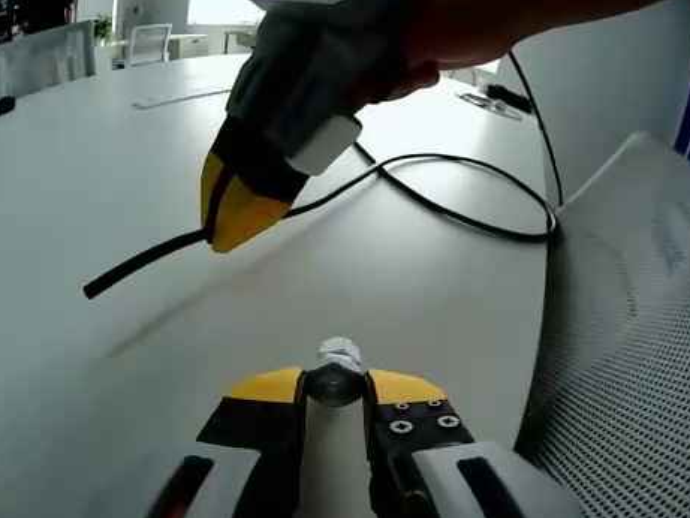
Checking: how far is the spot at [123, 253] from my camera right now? 17.0 centimeters
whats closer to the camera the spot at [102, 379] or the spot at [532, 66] the spot at [102, 379]
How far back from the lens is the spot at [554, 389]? 15.8 centimeters
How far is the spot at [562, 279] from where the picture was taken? 24.5 centimeters
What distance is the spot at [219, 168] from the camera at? 14.8 centimeters
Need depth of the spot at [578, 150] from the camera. 180.7 centimeters
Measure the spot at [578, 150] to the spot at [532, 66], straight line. 71.4 centimeters
